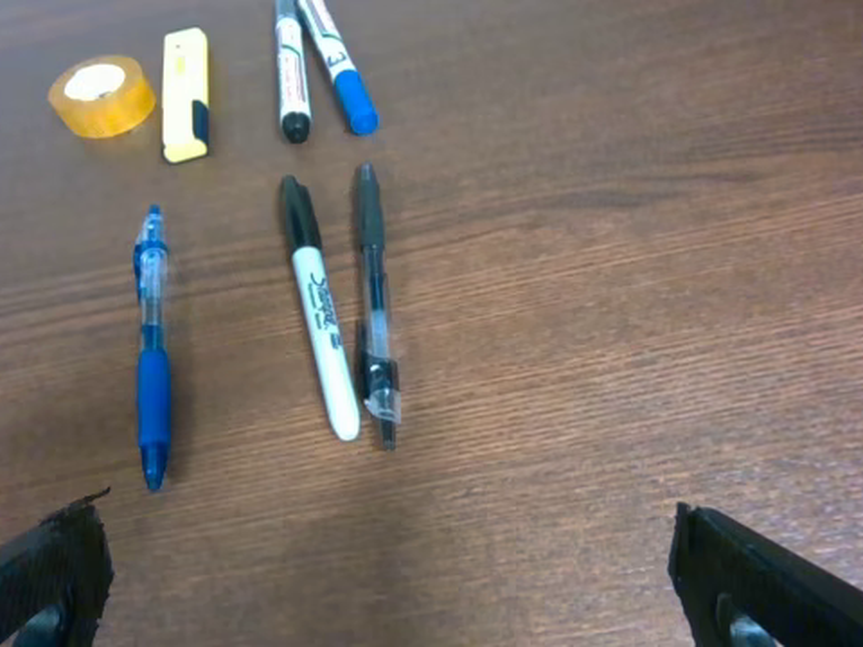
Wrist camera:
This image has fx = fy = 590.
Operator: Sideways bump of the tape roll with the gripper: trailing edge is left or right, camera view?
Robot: right
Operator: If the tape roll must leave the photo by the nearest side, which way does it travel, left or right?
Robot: left
